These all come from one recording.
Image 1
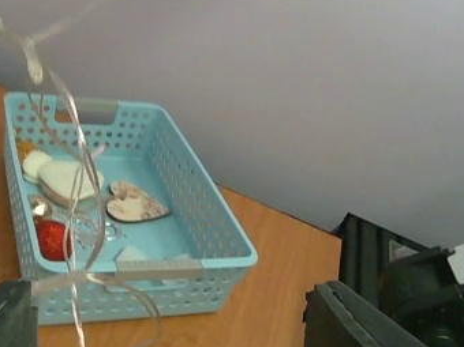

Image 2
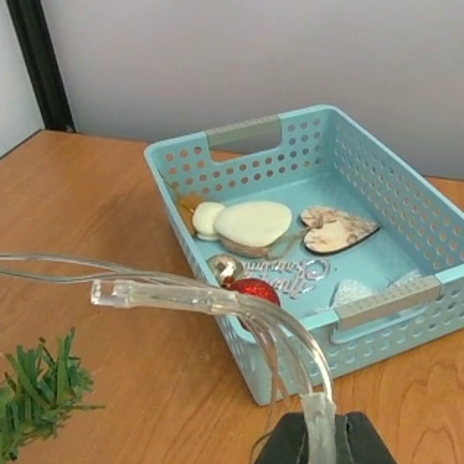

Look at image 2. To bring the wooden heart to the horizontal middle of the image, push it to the left.
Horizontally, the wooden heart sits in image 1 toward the left.
